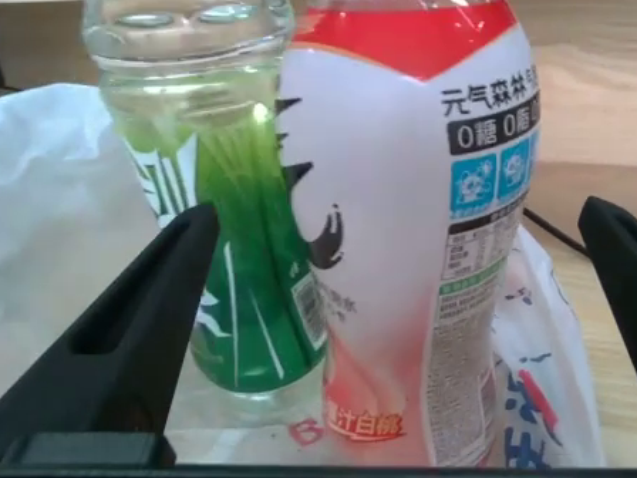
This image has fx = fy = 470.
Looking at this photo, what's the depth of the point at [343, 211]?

10.4 cm

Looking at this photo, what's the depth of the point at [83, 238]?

23.9 cm

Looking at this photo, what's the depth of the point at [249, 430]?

21.0 cm

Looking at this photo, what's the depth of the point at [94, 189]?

22.7 cm

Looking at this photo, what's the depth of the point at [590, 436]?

14.9 cm

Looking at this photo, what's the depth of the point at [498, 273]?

11.8 cm

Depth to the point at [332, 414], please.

16.0 cm

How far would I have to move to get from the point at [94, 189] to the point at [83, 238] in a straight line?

2.8 cm

